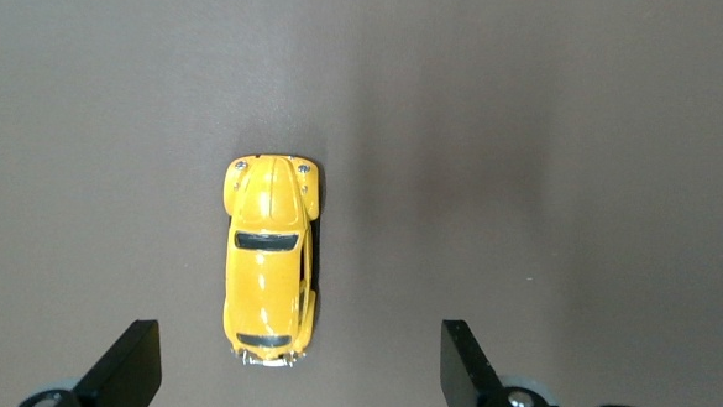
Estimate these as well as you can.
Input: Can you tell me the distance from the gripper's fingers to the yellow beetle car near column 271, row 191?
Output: roughly 75 millimeters
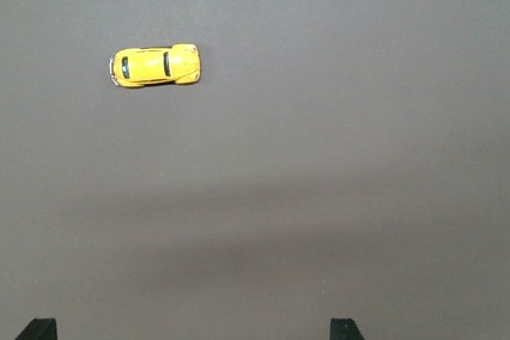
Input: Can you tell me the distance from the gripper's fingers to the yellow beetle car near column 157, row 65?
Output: roughly 423 millimeters
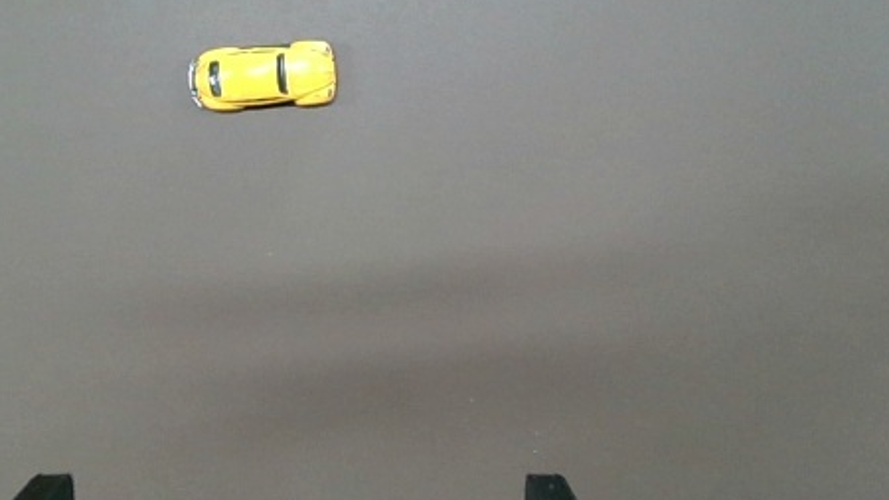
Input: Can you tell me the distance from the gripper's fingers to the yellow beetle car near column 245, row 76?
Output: roughly 425 millimeters
